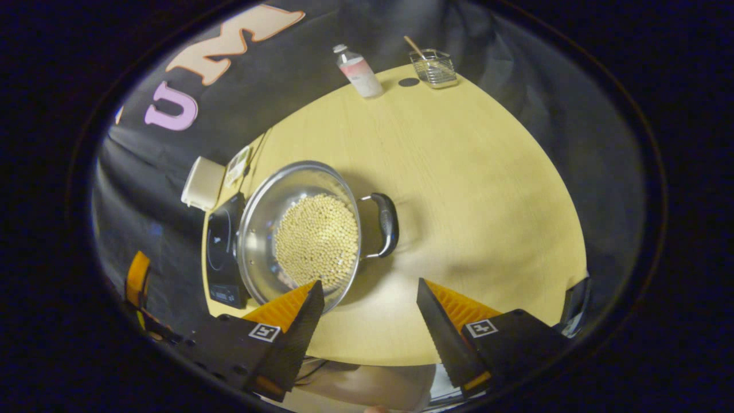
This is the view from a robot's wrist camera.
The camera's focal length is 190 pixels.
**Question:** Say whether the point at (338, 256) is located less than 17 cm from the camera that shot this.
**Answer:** No

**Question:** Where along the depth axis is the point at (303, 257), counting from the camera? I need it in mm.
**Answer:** 315 mm

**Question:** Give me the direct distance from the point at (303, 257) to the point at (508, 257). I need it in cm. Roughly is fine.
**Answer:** 33 cm

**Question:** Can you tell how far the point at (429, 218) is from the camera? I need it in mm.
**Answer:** 242 mm

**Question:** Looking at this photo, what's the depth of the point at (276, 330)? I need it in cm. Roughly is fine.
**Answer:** 6 cm

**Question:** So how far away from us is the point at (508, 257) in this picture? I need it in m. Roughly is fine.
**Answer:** 0.18 m

